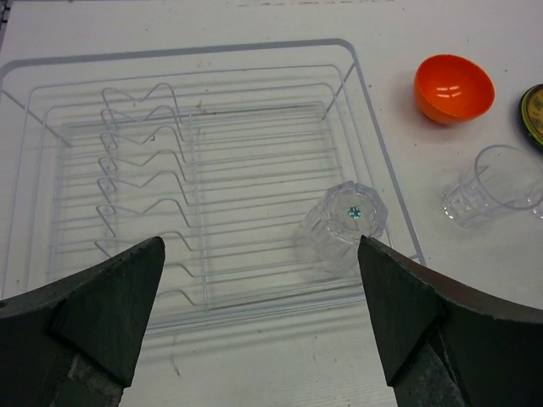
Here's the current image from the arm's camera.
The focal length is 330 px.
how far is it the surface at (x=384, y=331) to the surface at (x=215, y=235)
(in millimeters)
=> 324
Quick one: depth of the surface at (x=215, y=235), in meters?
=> 0.417
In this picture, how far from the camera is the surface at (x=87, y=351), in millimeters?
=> 88
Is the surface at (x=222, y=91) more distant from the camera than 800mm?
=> no
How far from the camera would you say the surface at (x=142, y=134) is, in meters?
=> 0.465
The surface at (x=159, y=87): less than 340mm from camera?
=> no
